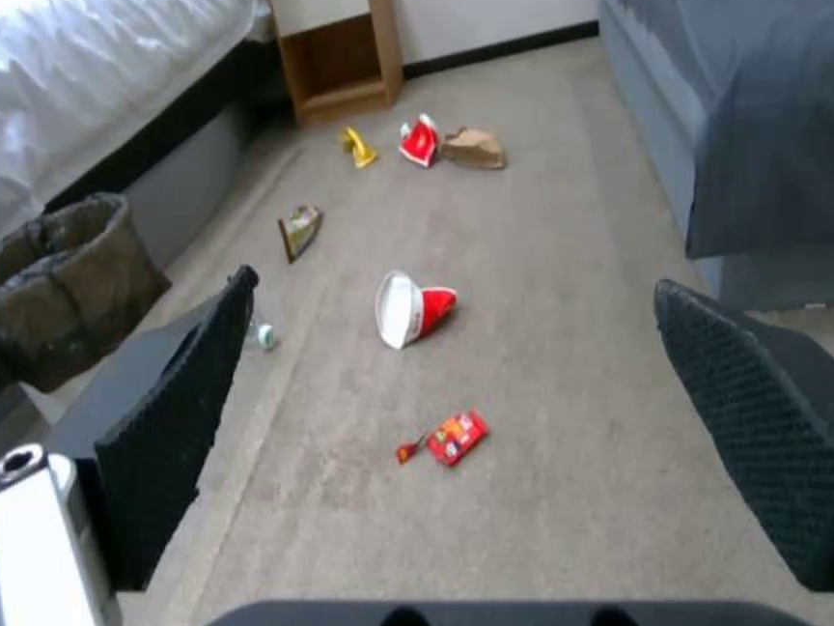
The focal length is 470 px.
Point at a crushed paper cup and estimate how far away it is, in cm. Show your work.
Position in the image: (411, 310)
Edges: (376, 303), (439, 324)
Size in pixels = sqrt((439 - 376)**2 + (324 - 303)**2) = 66 px
Real size ~ 11.5 cm
Distance = focal length * real size / size in pixels = 470 * 11.5 / 66 = 81.9 cm
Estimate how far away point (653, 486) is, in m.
0.53
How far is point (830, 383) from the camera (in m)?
0.08
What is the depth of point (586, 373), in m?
0.67
